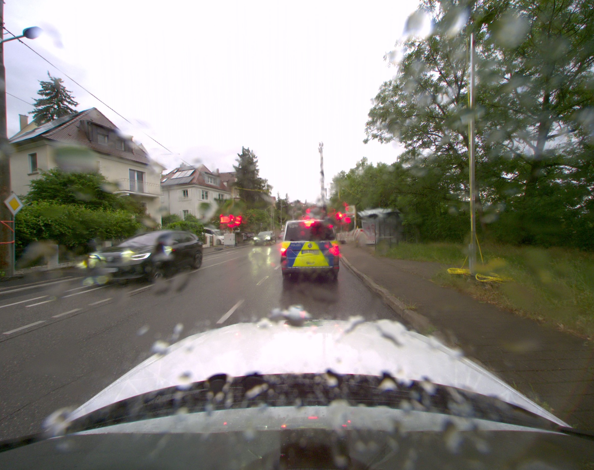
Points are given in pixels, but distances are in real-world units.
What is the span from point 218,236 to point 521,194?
25.5 m

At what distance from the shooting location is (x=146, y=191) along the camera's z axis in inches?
914

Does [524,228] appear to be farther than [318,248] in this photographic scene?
Yes

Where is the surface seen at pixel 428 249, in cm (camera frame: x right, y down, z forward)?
(690, 73, 1210)

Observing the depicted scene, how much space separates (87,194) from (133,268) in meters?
10.6

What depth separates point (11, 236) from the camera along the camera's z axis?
7.94 meters

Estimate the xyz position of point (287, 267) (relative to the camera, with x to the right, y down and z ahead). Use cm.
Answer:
(-28, 99, 716)

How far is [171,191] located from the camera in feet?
118

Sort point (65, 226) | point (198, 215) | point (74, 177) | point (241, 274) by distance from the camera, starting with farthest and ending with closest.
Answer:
point (198, 215)
point (74, 177)
point (65, 226)
point (241, 274)

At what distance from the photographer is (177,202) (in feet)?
117

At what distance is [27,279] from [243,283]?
292 inches

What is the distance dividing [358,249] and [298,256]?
10.4 meters

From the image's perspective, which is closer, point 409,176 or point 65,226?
point 65,226

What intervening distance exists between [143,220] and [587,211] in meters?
27.4

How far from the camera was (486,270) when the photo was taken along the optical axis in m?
4.85

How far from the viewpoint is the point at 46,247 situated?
936 cm

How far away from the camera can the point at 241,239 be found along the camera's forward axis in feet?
104

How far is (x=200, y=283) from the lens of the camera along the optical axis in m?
7.26

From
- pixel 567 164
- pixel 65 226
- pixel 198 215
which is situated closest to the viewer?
pixel 65 226

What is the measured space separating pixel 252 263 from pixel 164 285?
4990 millimetres

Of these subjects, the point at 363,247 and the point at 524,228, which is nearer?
the point at 524,228

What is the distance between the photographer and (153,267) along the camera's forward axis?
737 cm

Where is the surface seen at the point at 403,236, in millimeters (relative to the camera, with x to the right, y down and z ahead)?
(10174, 117, 22163)
